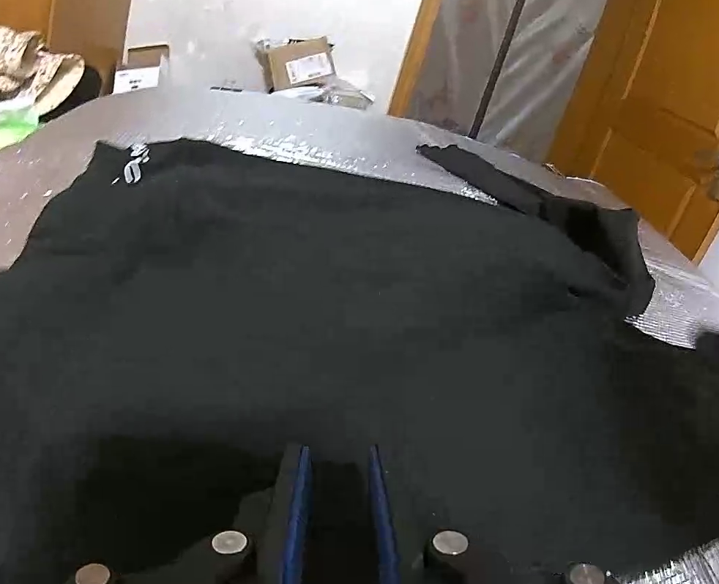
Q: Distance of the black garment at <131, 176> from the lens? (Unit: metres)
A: 0.252 metres
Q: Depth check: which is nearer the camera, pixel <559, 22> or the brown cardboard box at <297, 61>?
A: The brown cardboard box at <297, 61>
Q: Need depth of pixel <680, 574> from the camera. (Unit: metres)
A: 0.134 metres
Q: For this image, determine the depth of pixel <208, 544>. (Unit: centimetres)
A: 7.1 centimetres
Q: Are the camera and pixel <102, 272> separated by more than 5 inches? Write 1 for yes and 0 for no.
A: 1
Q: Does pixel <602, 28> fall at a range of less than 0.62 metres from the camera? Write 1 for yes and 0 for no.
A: 0
